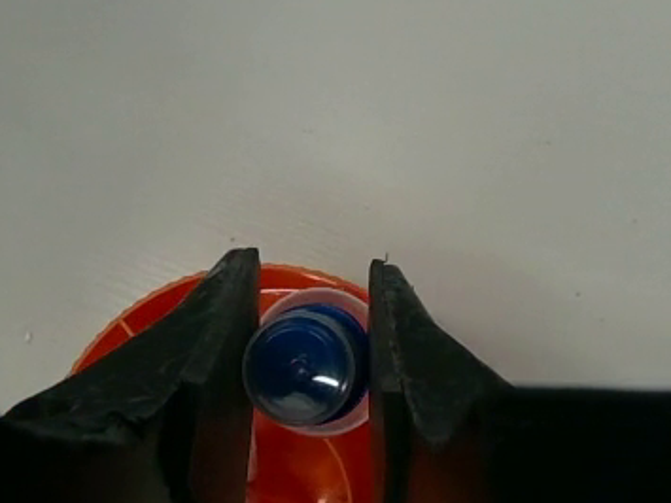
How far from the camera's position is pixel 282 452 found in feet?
0.762

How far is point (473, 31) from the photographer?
0.361 metres

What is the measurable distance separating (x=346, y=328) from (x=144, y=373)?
4.3 centimetres

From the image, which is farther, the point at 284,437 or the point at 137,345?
the point at 284,437

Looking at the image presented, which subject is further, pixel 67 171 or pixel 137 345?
pixel 67 171

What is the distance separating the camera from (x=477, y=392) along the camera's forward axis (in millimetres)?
83

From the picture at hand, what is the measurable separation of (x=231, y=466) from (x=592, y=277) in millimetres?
267

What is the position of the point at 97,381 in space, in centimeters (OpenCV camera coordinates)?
(-2.7, 1.5, 8.6)

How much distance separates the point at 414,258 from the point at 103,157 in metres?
0.158

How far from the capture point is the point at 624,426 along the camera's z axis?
0.034 meters

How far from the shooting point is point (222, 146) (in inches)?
14.12

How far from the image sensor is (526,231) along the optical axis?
347 millimetres

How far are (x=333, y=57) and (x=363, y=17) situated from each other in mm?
26

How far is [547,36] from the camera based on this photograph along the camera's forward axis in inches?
14.16

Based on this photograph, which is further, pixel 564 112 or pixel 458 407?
pixel 564 112

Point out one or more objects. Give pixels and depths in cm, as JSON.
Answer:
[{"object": "blue-capped bottle", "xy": [307, 365], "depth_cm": 11.8}]

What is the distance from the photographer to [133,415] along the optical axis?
2.86 inches

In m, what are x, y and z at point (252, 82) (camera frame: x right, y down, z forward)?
(-0.041, -0.084, 0.362)
